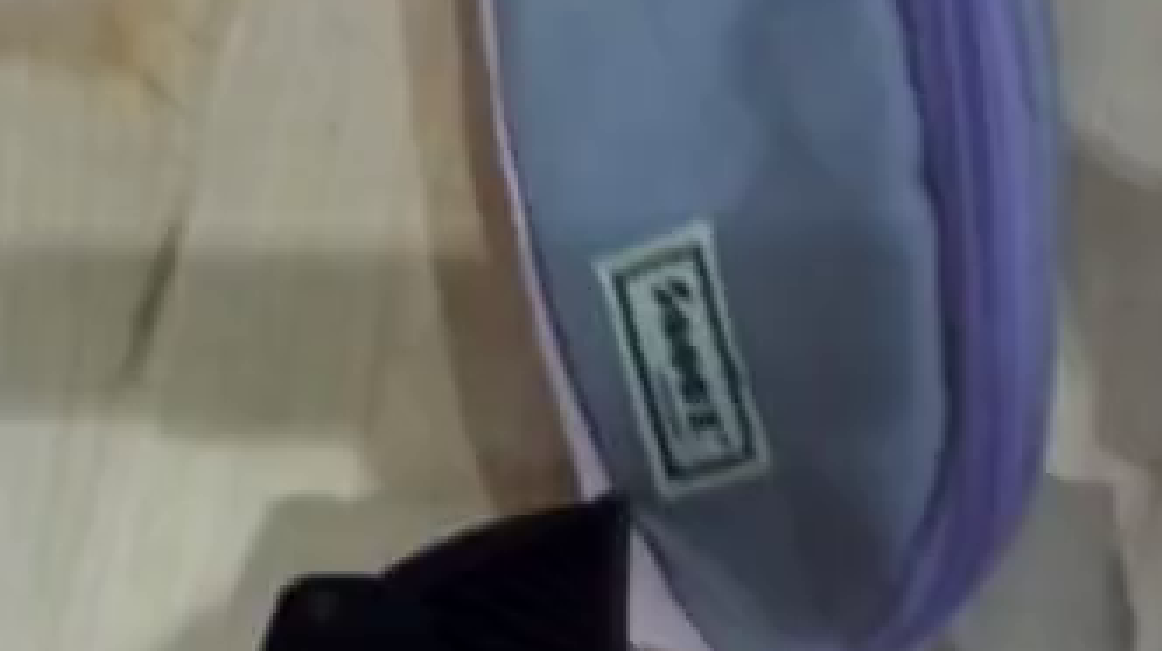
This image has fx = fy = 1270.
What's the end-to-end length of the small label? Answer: Around 4.0 centimeters.
